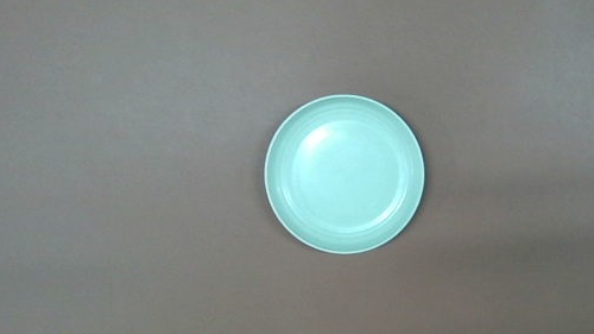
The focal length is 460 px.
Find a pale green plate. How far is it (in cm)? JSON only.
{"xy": [343, 171], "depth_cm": 59.4}
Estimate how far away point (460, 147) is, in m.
0.594
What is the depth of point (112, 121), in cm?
58.6
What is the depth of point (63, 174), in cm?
59.7
